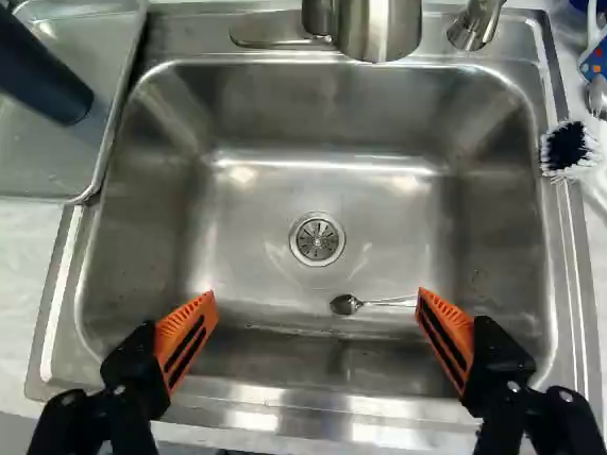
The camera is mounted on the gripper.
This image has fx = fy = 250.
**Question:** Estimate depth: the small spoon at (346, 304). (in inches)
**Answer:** 17.8 inches

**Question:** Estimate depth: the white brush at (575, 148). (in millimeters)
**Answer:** 251 millimeters

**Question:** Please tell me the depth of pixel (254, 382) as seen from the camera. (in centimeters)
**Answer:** 26.4 centimeters

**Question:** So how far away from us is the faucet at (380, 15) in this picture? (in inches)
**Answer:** 5.2 inches

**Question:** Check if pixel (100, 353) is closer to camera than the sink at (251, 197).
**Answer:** Yes

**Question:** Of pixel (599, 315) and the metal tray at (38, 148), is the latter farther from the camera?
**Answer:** Yes

